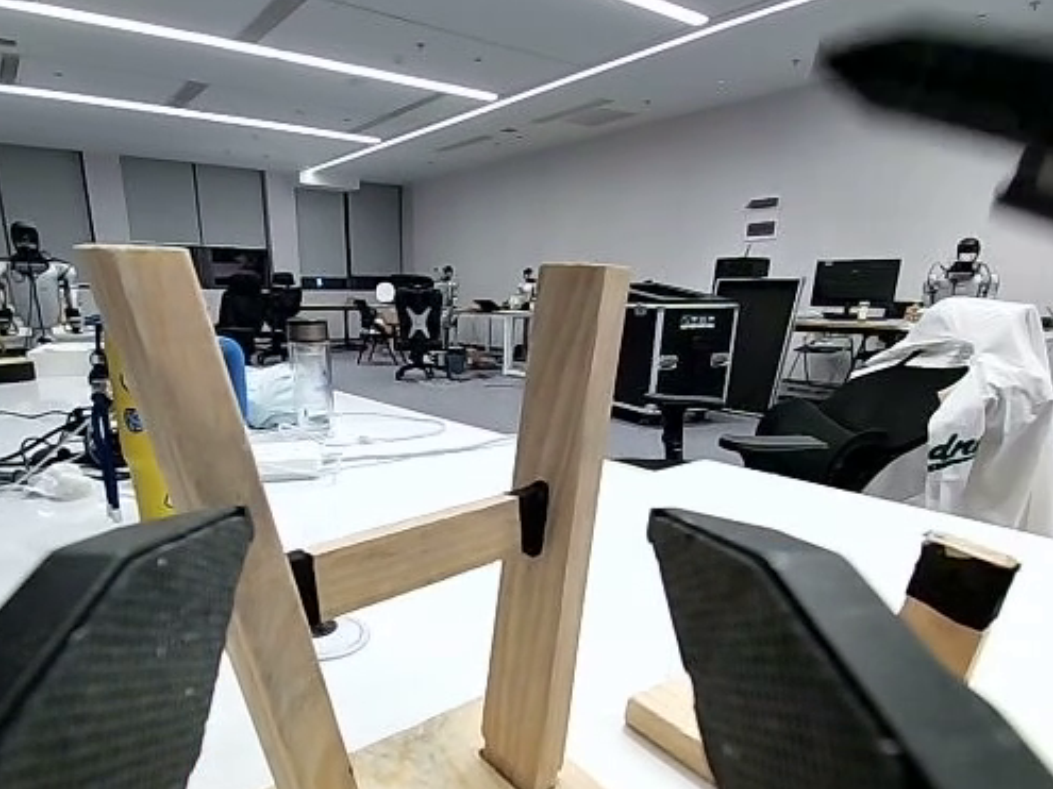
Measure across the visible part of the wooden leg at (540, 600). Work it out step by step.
Physical size ≈ 21.4 cm
Endpoints: (516, 786), (585, 267)
Apparent size = sqrt((585 - 516)^2 + (786 - 267)^2) = 524 px
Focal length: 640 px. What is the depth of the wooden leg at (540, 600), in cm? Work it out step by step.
Depth = focal length * physical size / apparent size = 640 * 21.4 / 524 = 26.1 cm
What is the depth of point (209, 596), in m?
0.084
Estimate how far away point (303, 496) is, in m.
0.728
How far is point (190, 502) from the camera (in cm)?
17.4
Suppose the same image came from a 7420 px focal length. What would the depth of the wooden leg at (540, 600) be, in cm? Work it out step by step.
Depth = focal length * physical size / apparent size = 7420 * 21.4 / 524 = 303.0 cm
